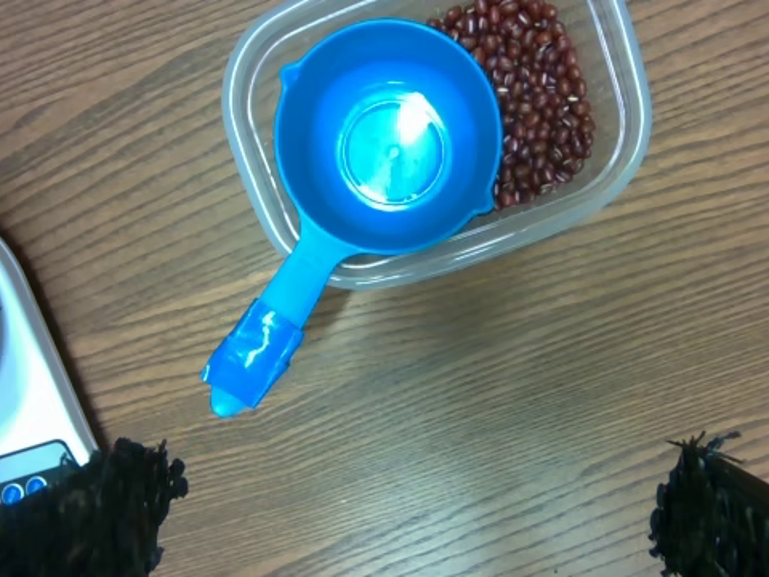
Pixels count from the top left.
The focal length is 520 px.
State the lateral offset of the scale at [10, 369] with respect to the gripper tips. Measure in cm.

21.4 cm to the left.

Must the end effector translate rightward to align with the empty blue scoop at [386, 137]? (Y/N)

N.

How far does the camera sit from the scale at [10, 369] (cm)?

26.7 cm.

Still short of the empty blue scoop at [386, 137] after the jaws advance 7 cm straight ahead? (Y/N)

Y.

